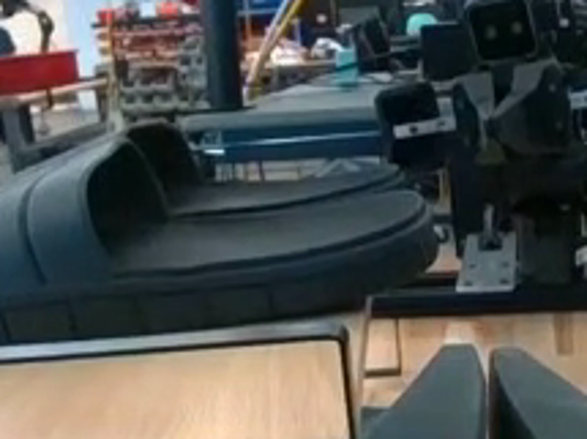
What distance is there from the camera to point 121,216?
39.1 cm

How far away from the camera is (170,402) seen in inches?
11.31

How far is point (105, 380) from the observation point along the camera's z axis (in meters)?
0.308

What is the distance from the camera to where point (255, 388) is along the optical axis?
0.942 ft

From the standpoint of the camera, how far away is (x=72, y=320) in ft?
1.156

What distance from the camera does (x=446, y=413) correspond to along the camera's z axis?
83 millimetres

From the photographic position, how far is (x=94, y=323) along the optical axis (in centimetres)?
35.4

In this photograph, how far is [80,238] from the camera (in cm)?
34.7
